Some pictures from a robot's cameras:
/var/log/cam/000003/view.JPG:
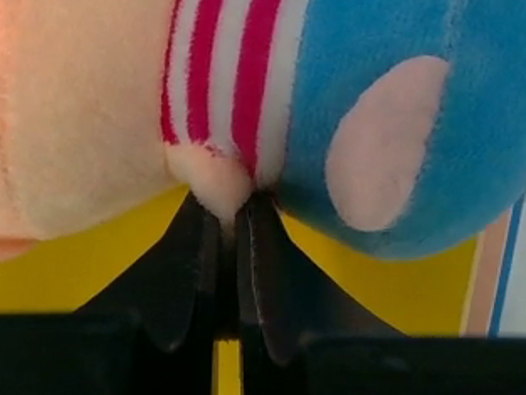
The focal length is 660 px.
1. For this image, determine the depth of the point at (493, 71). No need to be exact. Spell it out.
one hundred eight millimetres
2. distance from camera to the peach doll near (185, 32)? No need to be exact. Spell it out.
one hundred fifteen millimetres
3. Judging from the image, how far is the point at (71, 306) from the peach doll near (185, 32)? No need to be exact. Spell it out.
one hundred twenty-one millimetres
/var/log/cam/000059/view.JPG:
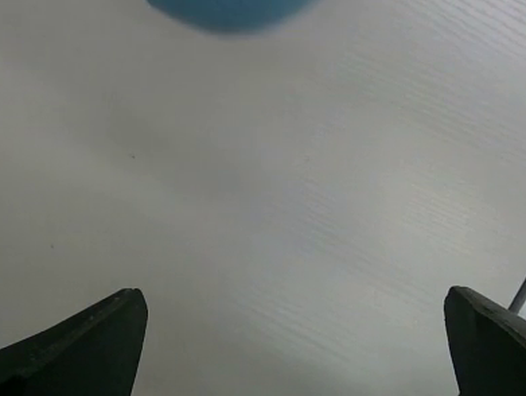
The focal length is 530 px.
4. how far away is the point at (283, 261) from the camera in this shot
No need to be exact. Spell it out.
three hundred fifty-six millimetres
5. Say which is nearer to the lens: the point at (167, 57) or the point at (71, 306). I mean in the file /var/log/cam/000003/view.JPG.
the point at (167, 57)
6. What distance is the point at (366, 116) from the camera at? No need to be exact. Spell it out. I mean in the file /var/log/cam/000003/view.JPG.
one hundred eight millimetres
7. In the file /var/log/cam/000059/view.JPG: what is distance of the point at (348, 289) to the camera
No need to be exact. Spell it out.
three hundred fifty-three millimetres
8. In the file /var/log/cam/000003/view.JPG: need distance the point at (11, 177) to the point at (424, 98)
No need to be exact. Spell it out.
seventy-three millimetres
